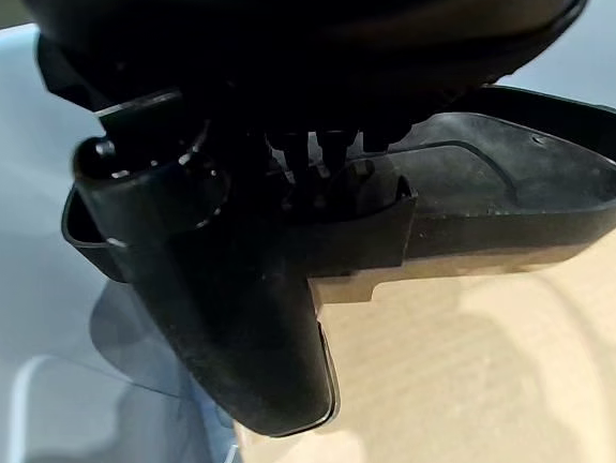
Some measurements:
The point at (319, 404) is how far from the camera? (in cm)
About 10.0 cm.
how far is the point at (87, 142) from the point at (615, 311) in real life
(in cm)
About 21.6 cm.
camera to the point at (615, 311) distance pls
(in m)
About 0.152 m.
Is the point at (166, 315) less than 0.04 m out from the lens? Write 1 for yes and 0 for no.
0
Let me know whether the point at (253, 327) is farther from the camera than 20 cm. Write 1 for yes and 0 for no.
0
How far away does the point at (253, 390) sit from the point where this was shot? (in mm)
About 87 mm.
